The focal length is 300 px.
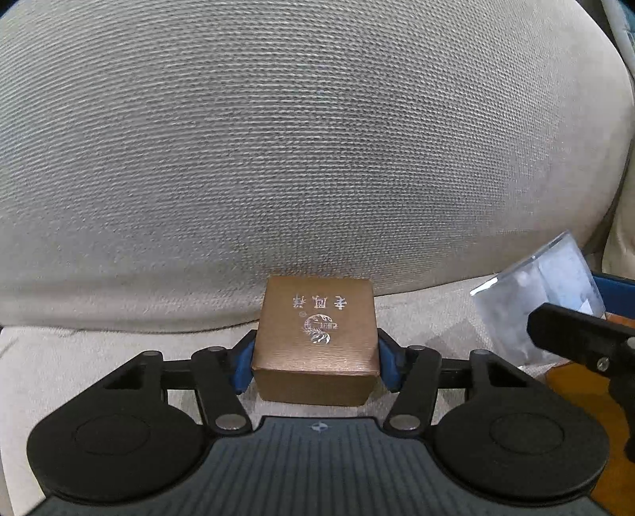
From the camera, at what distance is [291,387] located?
0.122 metres

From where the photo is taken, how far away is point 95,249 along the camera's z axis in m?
0.124

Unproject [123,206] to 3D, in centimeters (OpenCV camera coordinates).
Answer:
(-8.8, -2.6, 11.3)

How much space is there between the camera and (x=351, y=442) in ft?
0.175

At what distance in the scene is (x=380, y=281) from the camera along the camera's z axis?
0.184 meters

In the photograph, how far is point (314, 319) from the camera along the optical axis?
0.129 meters

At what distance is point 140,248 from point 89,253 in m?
0.034

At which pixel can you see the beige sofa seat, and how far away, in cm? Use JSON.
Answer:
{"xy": [99, 357], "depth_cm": 14.1}

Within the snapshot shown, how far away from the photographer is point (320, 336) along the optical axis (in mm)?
123

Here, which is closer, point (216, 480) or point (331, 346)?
point (216, 480)

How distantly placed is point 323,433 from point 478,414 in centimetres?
3.7

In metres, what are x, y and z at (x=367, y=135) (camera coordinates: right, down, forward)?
(0.022, -0.055, 0.119)

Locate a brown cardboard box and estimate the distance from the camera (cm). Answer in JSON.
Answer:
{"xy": [316, 337], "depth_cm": 12.2}

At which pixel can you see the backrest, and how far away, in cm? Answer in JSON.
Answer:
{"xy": [318, 159], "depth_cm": 12.1}

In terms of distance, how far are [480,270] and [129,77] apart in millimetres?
249

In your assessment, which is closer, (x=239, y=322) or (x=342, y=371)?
(x=342, y=371)

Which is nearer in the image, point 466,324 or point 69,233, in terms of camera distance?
point 69,233

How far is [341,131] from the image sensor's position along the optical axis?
11.5 cm

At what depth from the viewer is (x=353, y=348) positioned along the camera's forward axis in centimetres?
11.9
